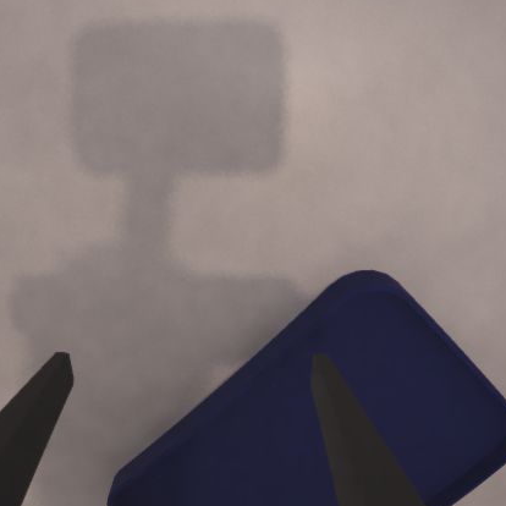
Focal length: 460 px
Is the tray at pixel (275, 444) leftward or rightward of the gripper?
right
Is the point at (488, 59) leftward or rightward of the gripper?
right
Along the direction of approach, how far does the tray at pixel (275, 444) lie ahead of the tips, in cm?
approximately 4 cm
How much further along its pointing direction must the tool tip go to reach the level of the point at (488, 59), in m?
approximately 0.04 m
